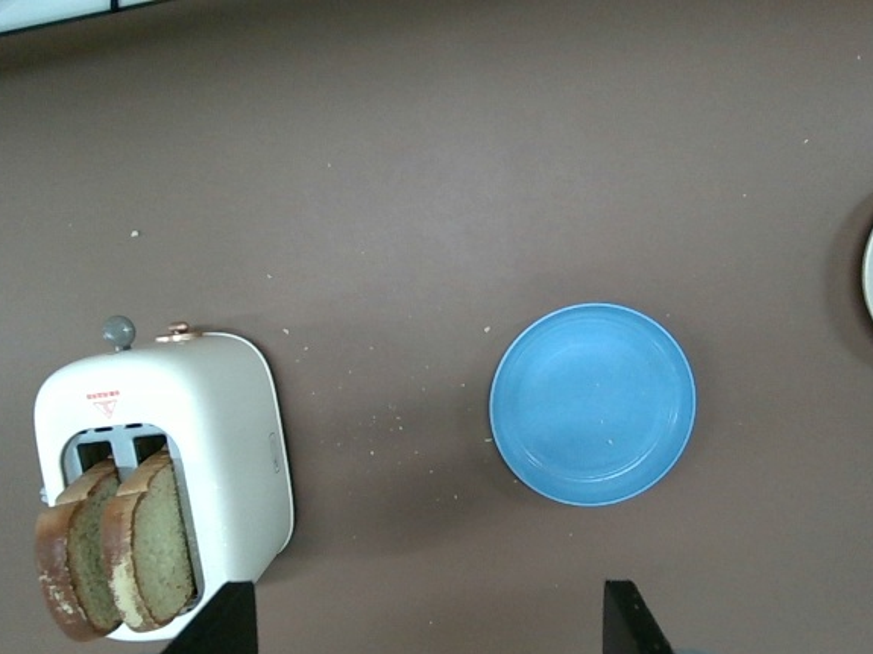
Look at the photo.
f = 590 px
Operator: Give me the depth of the toaster at [222, 454].
Robot: 44.4cm
Operator: Please say if the bread at [125, 547] is on the left or right of the tool.
Robot: left
Operator: Determine if the toaster at [222, 454] is positioned left of the end effector. Yes or no?
Robot: yes
